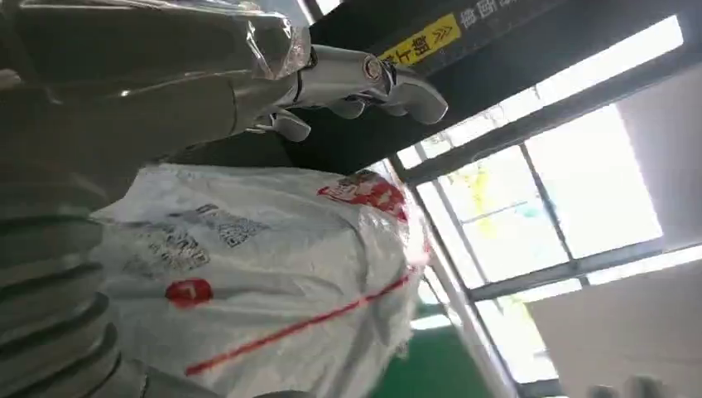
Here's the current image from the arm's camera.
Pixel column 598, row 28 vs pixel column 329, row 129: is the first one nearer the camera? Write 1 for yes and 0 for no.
1

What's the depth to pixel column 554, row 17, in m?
0.247 meters

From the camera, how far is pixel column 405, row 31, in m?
0.280 meters

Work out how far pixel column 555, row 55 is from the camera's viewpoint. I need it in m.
0.255 meters

